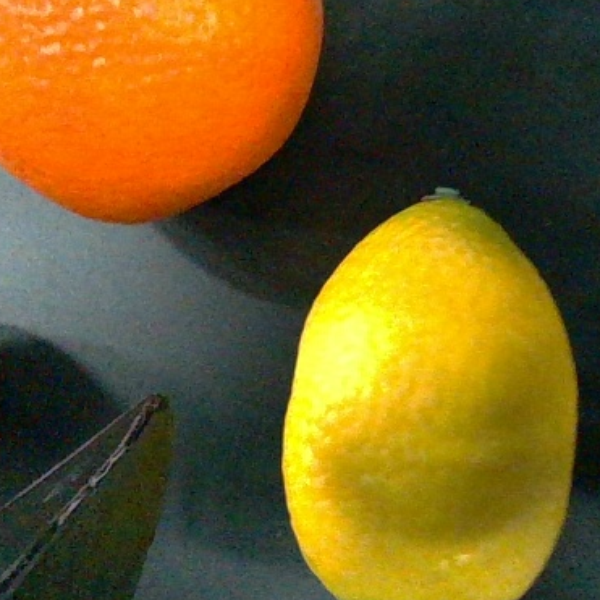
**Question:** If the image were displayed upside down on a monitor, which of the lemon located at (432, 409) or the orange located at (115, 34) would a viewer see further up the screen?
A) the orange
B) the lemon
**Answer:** B)

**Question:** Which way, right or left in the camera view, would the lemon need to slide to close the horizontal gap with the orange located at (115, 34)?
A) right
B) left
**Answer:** B)

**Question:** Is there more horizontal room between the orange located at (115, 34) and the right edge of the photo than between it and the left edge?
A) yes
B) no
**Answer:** A)

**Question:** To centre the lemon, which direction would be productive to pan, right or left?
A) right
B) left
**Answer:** A)

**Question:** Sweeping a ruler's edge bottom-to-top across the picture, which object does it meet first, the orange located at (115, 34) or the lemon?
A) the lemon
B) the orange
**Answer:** A)

